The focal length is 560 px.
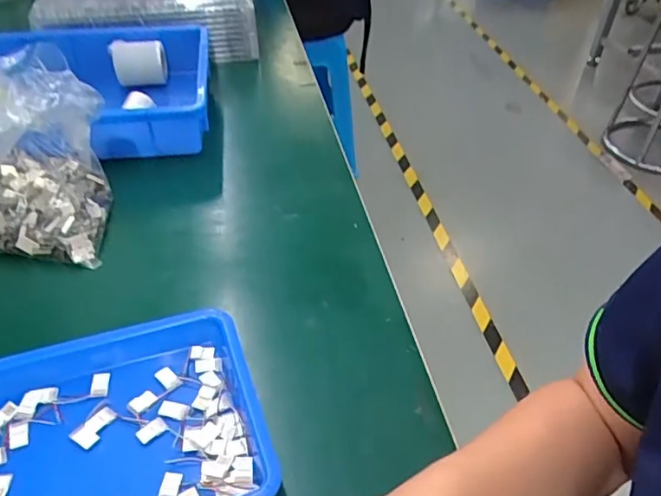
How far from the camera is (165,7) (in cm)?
80.5

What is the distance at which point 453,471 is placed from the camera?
26.6 centimetres

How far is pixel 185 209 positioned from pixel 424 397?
1.103 ft

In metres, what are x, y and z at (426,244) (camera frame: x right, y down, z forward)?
(0.296, -0.002, 1.734)

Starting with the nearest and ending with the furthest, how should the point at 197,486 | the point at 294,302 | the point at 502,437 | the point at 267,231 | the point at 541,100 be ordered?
the point at 502,437, the point at 197,486, the point at 294,302, the point at 267,231, the point at 541,100

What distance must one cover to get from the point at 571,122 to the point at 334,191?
213.9cm

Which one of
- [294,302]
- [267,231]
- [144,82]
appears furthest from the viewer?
[144,82]

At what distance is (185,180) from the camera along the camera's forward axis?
0.650 metres

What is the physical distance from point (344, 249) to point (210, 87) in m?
0.381

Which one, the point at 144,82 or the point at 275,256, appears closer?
the point at 275,256

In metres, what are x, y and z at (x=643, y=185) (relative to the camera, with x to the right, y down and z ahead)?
(1.096, -0.211, 1.993)

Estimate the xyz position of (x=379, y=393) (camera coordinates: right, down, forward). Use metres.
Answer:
(0.037, 0.111, 0.411)

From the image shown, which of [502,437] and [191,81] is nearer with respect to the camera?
[502,437]

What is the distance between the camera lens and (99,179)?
581 millimetres

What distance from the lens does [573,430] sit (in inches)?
12.83

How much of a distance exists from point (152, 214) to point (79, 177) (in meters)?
0.078

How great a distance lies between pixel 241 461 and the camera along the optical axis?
0.355 m

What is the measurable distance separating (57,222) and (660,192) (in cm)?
198.7

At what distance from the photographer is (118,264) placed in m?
0.530

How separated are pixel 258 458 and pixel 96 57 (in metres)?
0.613

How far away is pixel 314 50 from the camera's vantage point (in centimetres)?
170.6

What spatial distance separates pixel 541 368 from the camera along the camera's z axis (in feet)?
8.185

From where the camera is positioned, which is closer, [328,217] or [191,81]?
[328,217]
